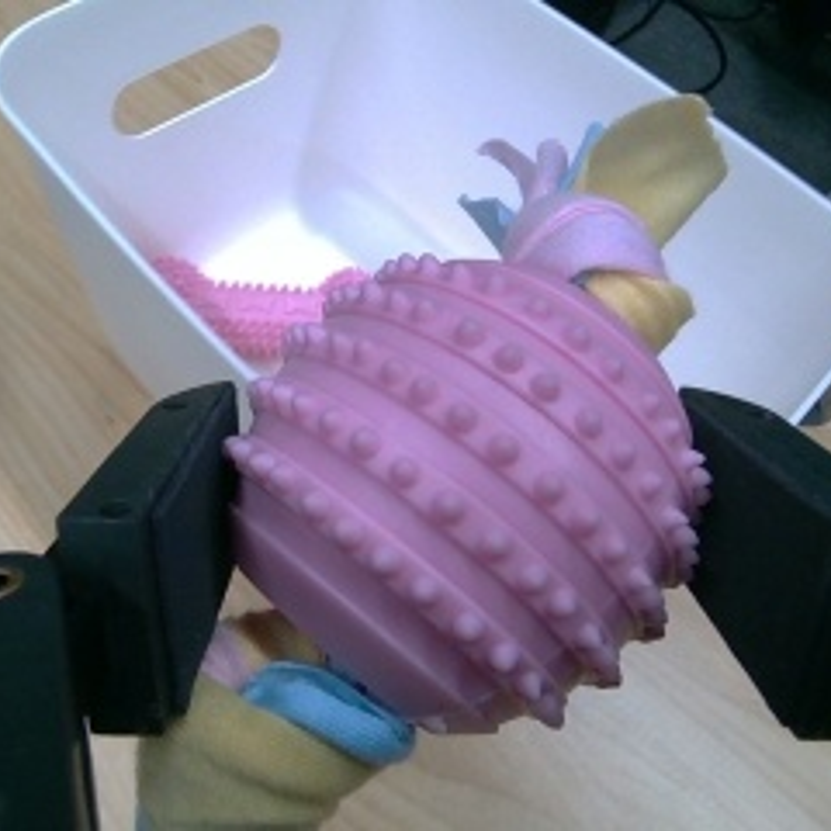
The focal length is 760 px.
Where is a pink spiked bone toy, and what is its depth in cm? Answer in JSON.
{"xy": [472, 493], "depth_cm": 7.5}
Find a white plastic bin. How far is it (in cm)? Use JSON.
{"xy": [306, 178], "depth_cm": 39.8}
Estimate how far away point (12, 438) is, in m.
0.334
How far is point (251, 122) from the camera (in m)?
0.347
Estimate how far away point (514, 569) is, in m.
0.073
